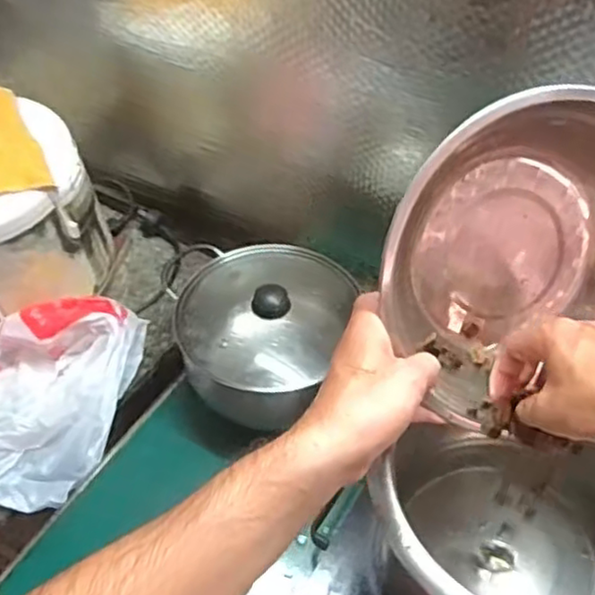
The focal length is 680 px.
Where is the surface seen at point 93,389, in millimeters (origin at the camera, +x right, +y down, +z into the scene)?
(-245, 117, 828)

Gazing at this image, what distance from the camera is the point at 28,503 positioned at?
801 millimetres

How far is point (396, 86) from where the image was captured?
742 millimetres

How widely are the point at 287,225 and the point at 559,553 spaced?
63.3 centimetres

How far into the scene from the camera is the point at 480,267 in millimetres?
538

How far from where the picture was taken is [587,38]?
0.604 m

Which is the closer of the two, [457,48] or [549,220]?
[549,220]

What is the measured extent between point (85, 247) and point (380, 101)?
0.439 meters

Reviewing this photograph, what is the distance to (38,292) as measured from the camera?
2.947 feet

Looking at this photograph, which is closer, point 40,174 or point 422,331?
point 422,331

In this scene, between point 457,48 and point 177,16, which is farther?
point 177,16

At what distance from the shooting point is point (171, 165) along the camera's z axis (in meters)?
1.172

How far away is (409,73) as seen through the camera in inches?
28.54

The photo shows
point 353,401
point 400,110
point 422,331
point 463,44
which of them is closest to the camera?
point 353,401

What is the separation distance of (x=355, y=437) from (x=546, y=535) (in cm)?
37.2

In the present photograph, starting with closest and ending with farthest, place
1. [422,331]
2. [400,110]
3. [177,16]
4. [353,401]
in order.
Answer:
1. [353,401]
2. [422,331]
3. [400,110]
4. [177,16]

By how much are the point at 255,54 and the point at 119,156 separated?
1.349ft

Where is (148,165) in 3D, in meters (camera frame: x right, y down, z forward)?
(-0.245, -0.212, 1.180)

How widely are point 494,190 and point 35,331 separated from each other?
2.005 ft

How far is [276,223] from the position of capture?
1.087 metres

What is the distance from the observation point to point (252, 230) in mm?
1154

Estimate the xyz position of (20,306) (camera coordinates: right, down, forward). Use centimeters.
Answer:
(-35.1, 1.8, 89.3)

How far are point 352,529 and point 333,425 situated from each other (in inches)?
13.51
